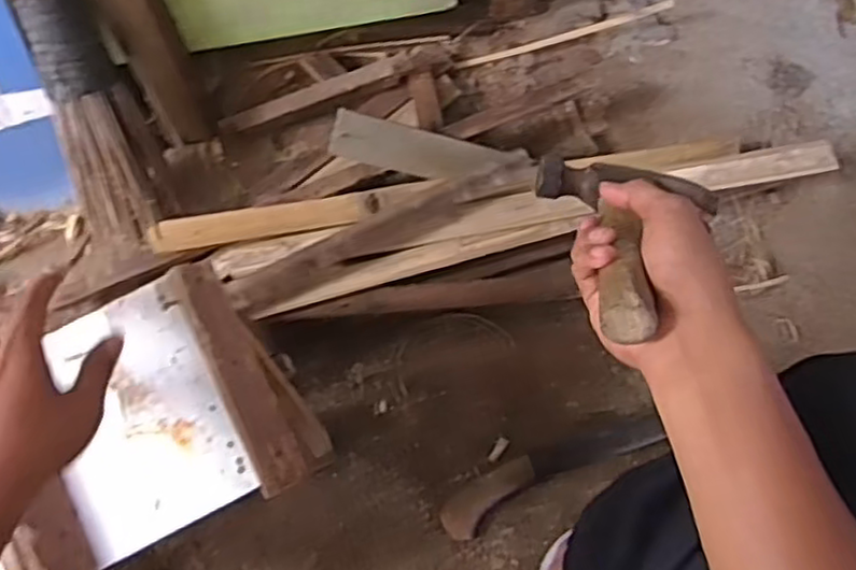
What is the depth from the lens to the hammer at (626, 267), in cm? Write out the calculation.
Opposite edges: (625, 166), (625, 345)
True size across the view ≈ 11.2 cm
Size in the image = 345 - 166 = 179 px
Focal length ≈ 740 px
Depth = focal length * true size / size in the image = 740 * 11.2 / 179 = 46.3 cm
